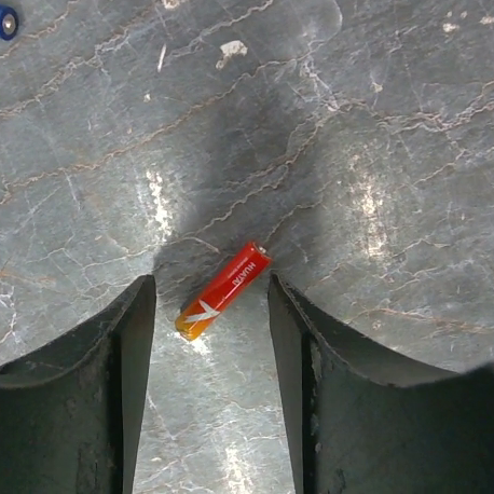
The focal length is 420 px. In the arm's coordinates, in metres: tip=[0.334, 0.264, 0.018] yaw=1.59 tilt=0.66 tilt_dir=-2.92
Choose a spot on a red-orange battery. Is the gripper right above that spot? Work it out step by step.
Red-orange battery: at (251, 261)
Spot straight below the gripper: (211, 286)
Offset right in the picture ≈ 0.014 m
Offset up in the picture ≈ 0.010 m
Picture right, in the arm's axes = (cos(yaw), sin(yaw)) = (cos(1.59), sin(1.59)) = (-0.019, 1.000)
Picture up, in the arm's axes = (-sin(yaw), cos(yaw)) = (-1.000, -0.019)
Move = offset right × picture right + offset up × picture up = 0.014 × (-0.019, 1.000) + 0.010 × (-1.000, -0.019) = (-0.010, 0.014) m
New position = tip + move = (0.334, 0.264) + (-0.010, 0.014) = (0.324, 0.278) m
Distance to move = √((-0.010)² + 0.014²) = 0.017 m
Lined up (within 0.02 m)? 0.017 < 0.02, so yes
